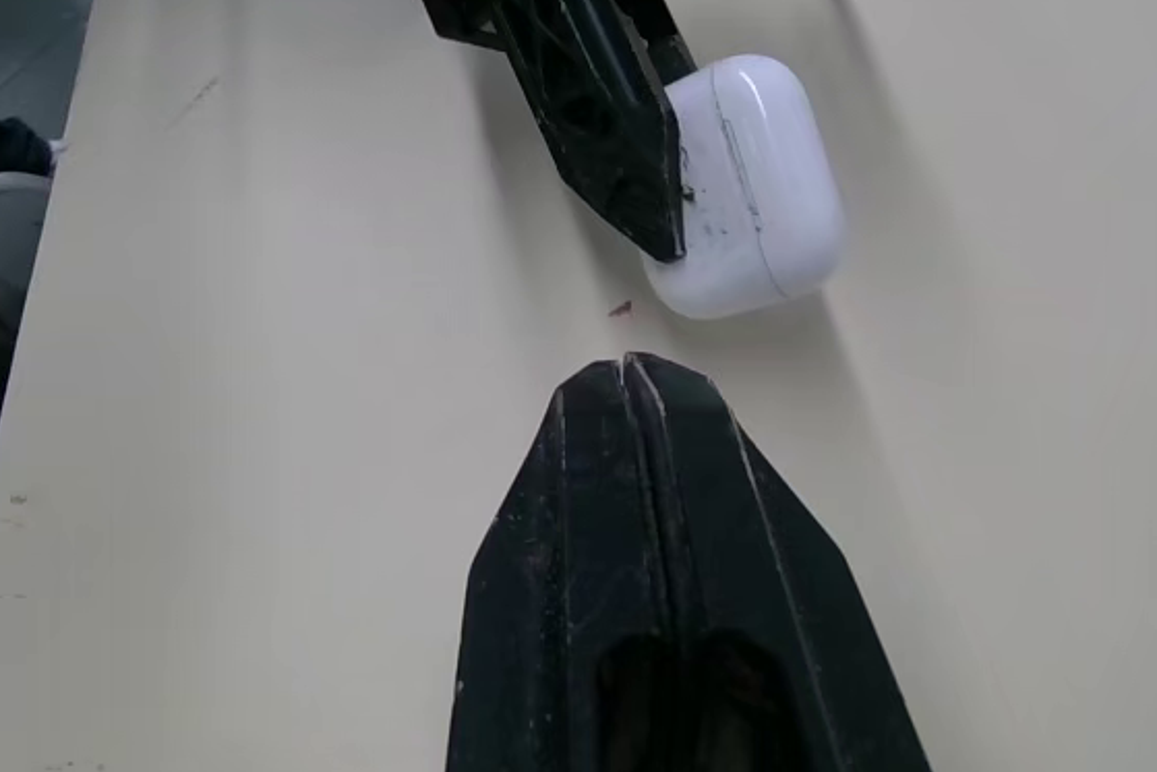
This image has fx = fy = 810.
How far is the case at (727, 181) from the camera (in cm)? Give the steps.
True size ≈ 5.2 cm
Opposite edges: (696, 71), (764, 308)
Size in the image = √((764 − 696)² + (308 − 71)²) = 247 px
Distance = focal length × true size / size in the image = 810 × 5.2 / 247 = 17.1 cm
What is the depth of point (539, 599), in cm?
6.2
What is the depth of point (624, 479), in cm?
7.1
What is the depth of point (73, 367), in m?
0.224
